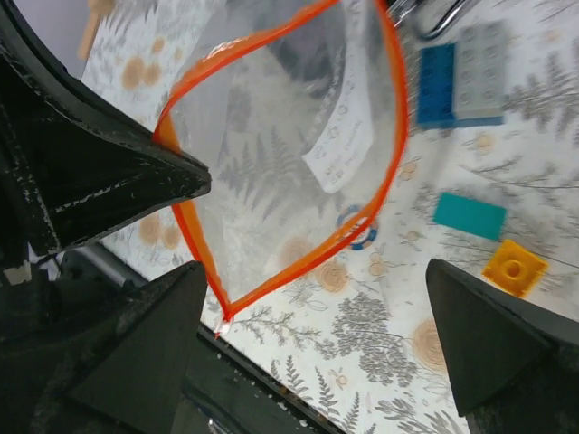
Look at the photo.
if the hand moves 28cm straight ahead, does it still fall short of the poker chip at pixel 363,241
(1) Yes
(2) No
2

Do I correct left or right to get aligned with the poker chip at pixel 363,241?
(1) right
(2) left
1

